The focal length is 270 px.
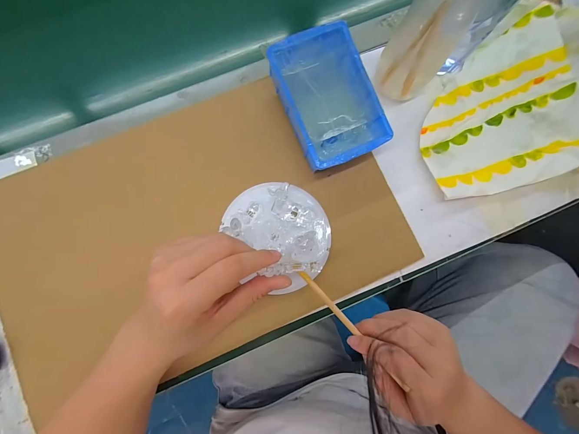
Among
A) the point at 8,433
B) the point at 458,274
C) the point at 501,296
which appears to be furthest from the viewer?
the point at 458,274

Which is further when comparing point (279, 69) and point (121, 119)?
point (121, 119)

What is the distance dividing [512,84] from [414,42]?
6.94 inches

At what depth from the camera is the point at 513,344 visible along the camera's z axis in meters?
0.387

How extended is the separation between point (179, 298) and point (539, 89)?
496 millimetres

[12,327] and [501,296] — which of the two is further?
[501,296]

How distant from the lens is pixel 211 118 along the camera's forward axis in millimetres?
337

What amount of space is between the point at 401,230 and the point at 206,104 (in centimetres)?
28.6

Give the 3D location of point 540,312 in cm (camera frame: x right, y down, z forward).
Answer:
(36.7, 14.1, 39.2)

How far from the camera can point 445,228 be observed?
1.117 feet

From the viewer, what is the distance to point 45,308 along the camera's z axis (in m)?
0.312

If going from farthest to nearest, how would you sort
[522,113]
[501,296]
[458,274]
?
1. [458,274]
2. [501,296]
3. [522,113]

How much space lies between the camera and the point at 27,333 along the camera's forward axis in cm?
30.2

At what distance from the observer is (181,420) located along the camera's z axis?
100.2 centimetres

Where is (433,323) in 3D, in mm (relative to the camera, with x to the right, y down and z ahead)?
(124, 92, 231)

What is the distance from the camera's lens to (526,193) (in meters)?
0.348

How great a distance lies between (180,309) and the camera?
0.157 meters

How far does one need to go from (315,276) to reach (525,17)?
43.4cm

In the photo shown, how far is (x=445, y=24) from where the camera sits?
26.2cm

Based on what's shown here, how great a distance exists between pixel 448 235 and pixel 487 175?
9.1cm

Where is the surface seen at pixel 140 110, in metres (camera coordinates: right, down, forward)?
(-0.195, -0.139, 0.348)

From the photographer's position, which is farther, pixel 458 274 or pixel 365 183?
pixel 458 274

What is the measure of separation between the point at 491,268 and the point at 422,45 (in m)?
0.372
